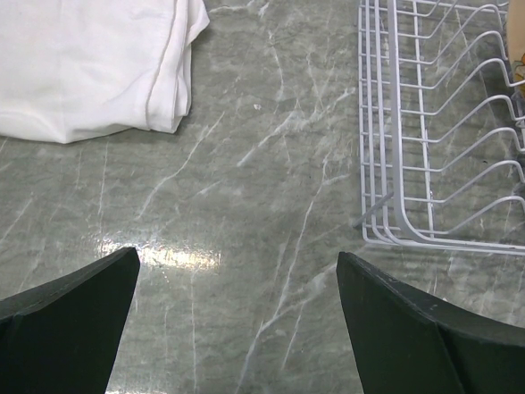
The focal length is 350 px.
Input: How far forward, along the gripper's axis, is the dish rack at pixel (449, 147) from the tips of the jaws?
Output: approximately 207mm
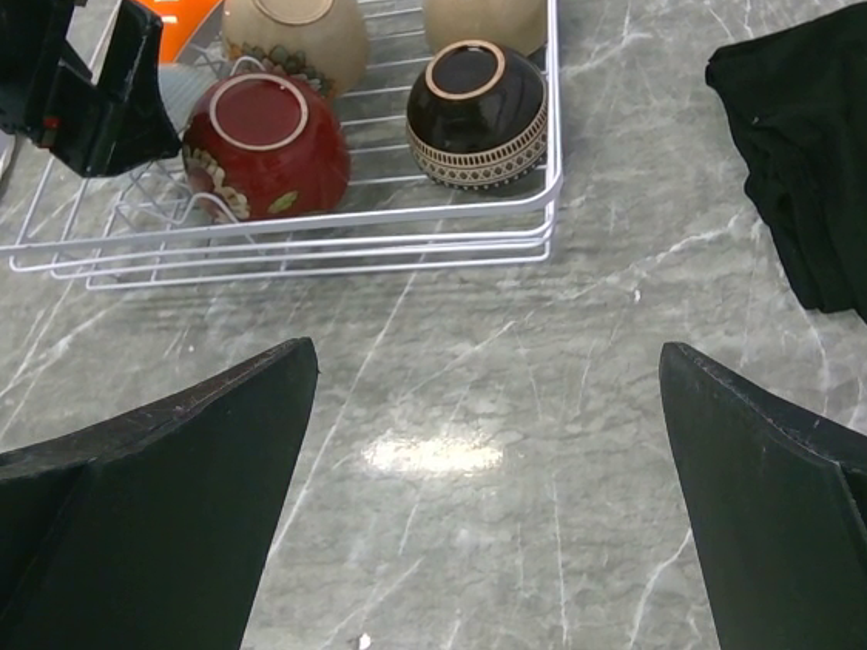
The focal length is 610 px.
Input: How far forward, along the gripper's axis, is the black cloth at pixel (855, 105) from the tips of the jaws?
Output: approximately 258mm
